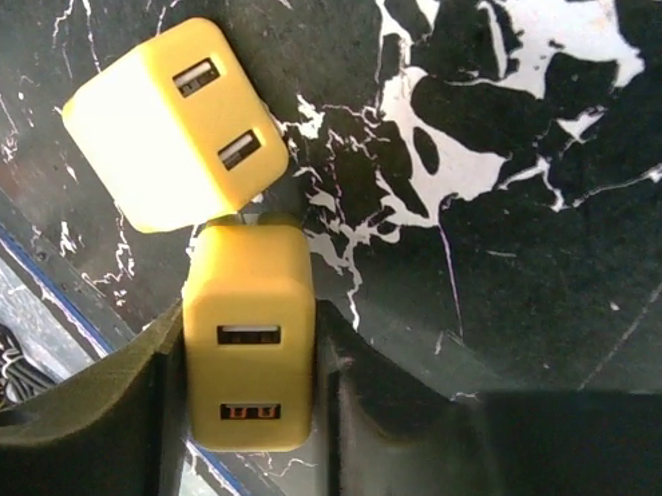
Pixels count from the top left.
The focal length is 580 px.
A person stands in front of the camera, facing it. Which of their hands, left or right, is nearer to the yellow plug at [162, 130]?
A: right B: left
A

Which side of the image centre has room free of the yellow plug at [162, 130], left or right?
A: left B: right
B

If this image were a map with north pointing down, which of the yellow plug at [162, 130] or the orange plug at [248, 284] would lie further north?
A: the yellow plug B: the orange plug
B

